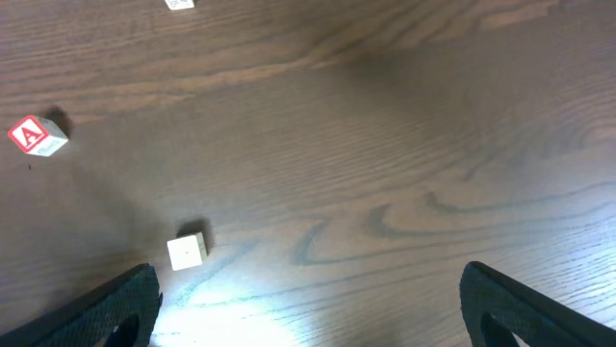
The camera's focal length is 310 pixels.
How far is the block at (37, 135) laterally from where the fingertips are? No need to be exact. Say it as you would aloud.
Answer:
left: twenty-eight centimetres
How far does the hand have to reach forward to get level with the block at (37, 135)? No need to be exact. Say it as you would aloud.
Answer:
twenty-three centimetres
